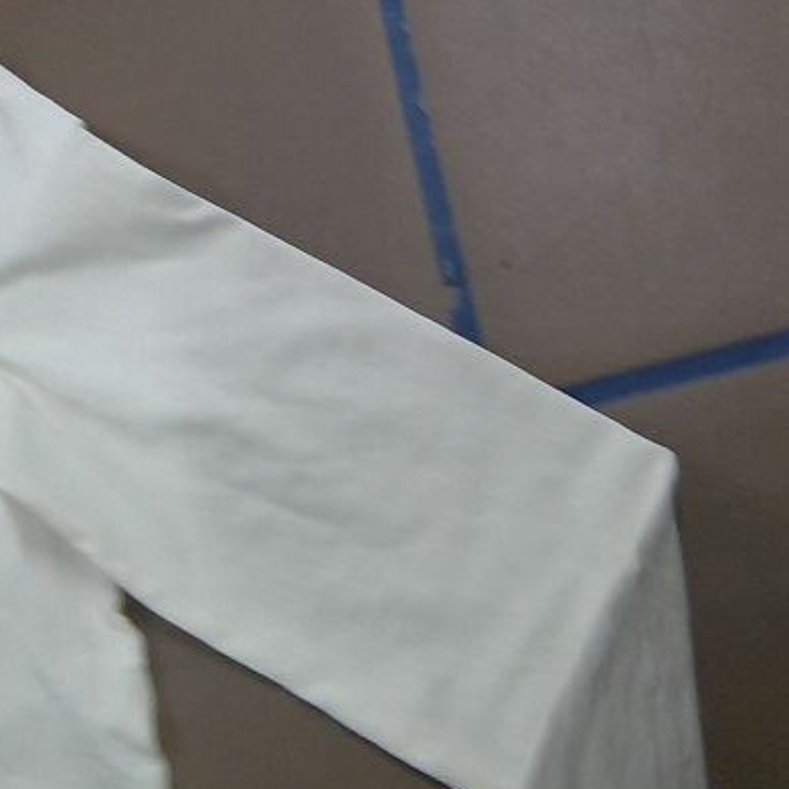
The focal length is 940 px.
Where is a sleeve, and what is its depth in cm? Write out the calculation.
Position in the image: (431, 545)
Endpoints: (205, 639), (423, 317)
Apparent span = sqrt((423 - 205)**2 + (639 - 317)**2) = 389 px
Actual span ~ 14.6 cm
Depth = focal length * actual span / apparent span = 940 * 14.6 / 389 = 35.3 cm
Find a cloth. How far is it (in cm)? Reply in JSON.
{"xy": [57, 385], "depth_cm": 38.8}
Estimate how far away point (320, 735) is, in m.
0.331
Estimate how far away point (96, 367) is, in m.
0.386
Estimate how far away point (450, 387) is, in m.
0.350
